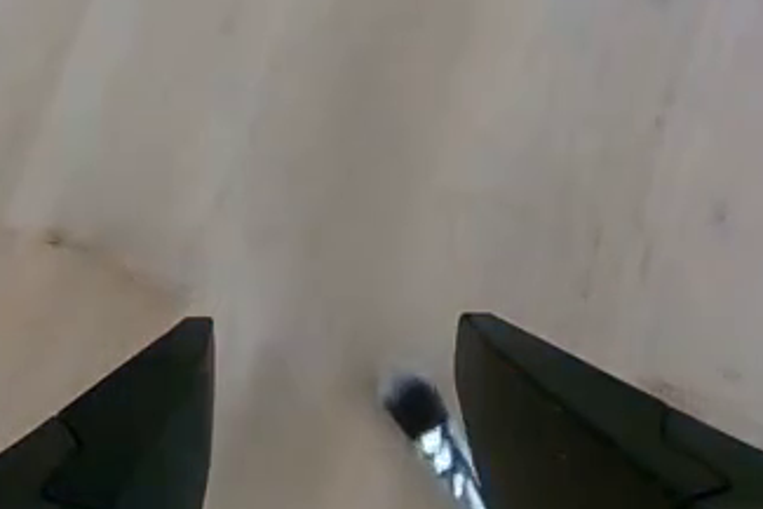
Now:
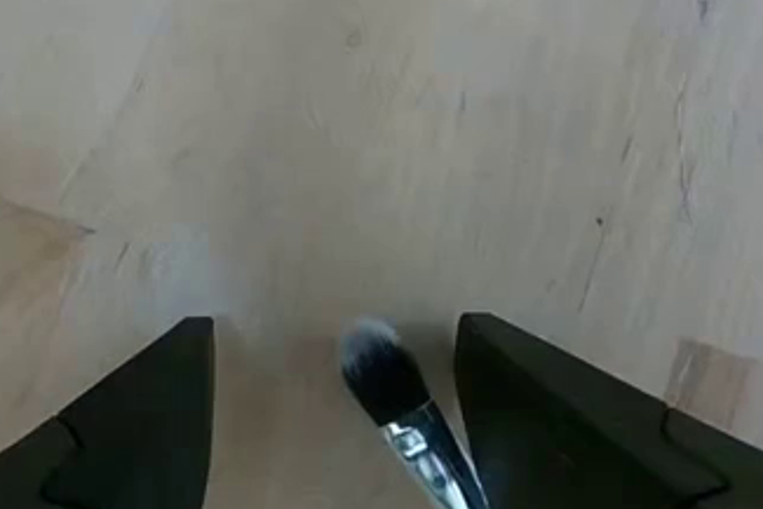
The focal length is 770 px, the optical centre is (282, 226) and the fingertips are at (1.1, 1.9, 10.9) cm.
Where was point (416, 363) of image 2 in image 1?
[437, 389]
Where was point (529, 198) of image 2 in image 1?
[526, 275]
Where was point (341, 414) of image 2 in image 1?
[382, 436]
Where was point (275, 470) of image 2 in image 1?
[327, 486]
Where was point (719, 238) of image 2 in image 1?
[674, 303]
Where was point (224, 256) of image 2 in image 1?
[291, 313]
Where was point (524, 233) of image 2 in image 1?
[525, 301]
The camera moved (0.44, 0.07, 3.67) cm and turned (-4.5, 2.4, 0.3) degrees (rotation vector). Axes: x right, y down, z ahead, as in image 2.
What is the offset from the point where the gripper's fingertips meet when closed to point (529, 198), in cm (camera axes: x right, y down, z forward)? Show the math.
In image 1: (526, 275)
Lens distortion: small
With the camera's turn undone = (526, 275) rotated by (4.5, -2.4, -0.3) degrees = (491, 213)
Shift in x = 491 − 529 = -38 px
Pixels from centre = 491 − 282 = 209 px
Depth = (focal length × move right − pixels from centre × move ahead) / shift = (770 × 0.44 − 209 × 3.67) / (-38) = (338.8 − 767.03) / (-38) = -428.23 / (-38) = 11.3 cm
Right of the camera = (x − centre x) × depth / focal length = (529 − 282) × 11.3 / 770 = 3.6 cm
Down from the camera = (y − centre y) × depth / focal length = (198 − 226) × 11.3 / 770 = -0.4 cm
Offset = (right, down, depth) − fingertips = (3.6, -0.4, 11.3) − (1.1, 1.9, 10.9) = (2.5, -2.3, 0.4) cm
Would closing now pinch that exact spot? no
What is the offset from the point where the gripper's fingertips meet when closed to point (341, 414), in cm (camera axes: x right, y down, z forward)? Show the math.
In image 1: (382, 436)
Lens distortion: small
With the camera's turn undone = (382, 436) rotated by (4.5, -2.4, -0.3) degrees = (349, 371)
Shift in y = 371 − 414 = -43 px
Pixels from centre = 371 − 226 = 145 px
Depth = (focal length × move down − pixels from centre × move ahead) / shift = (770 × 0.07 − 145 × 3.67) / (-43) = (53.9 − 532.15) / (-43) = -478.25 / (-43) = 11.1 cm
Right of the camera = (x − centre x) × depth / focal length = (341 − 282) × 11.1 / 770 = 0.9 cm
Down from the camera = (y − centre y) × depth / focal length = (414 − 226) × 11.1 / 770 = 2.7 cm
Offset = (right, down, depth) − fingertips = (0.9, 2.7, 11.1) − (1.1, 1.9, 10.9) = (-0.2, 0.8, 0.2) cm
Would closing now pinch that exact spot? yes
